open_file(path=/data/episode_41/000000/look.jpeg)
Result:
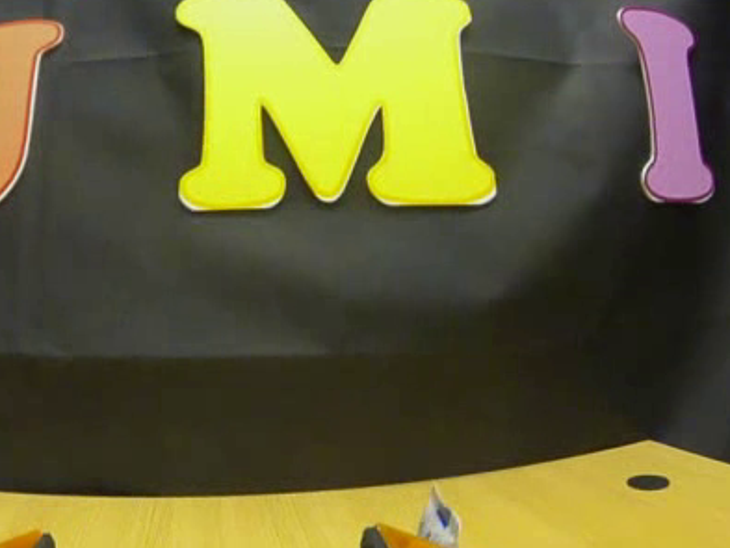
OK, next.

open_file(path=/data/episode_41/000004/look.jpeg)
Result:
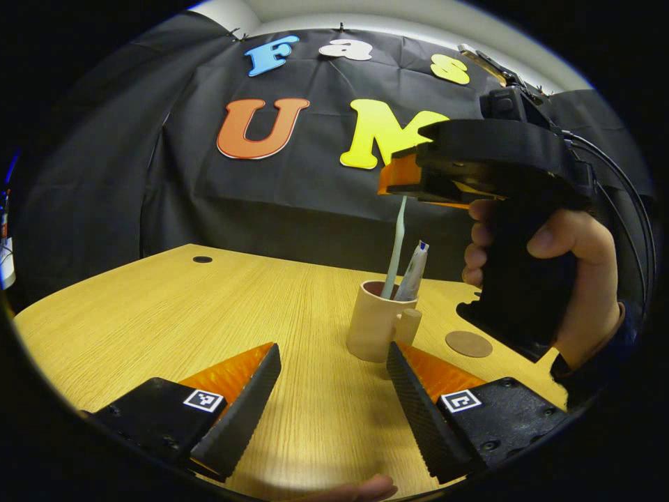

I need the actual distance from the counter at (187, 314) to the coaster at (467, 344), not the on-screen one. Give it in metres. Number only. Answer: 0.419
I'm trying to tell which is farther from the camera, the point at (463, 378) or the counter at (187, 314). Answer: counter at (187, 314)
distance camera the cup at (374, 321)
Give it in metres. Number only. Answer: 0.224
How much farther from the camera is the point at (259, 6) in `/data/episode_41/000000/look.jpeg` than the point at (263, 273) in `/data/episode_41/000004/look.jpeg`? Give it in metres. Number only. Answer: 0.143
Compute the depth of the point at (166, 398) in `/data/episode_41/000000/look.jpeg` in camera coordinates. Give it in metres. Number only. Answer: 0.528
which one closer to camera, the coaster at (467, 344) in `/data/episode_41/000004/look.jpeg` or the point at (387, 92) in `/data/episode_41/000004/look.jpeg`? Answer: coaster at (467, 344) in `/data/episode_41/000004/look.jpeg`
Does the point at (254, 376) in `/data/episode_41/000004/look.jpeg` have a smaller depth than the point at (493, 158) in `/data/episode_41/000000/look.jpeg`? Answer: yes
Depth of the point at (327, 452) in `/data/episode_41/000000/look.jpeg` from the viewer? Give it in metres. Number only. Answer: 0.569
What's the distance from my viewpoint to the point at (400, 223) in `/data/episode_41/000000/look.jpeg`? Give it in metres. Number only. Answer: 0.609
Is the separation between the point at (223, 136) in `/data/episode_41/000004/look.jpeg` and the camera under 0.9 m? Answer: yes
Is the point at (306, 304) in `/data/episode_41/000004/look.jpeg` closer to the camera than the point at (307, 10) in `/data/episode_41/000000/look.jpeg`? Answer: yes
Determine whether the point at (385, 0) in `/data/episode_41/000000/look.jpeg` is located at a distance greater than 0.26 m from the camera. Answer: yes
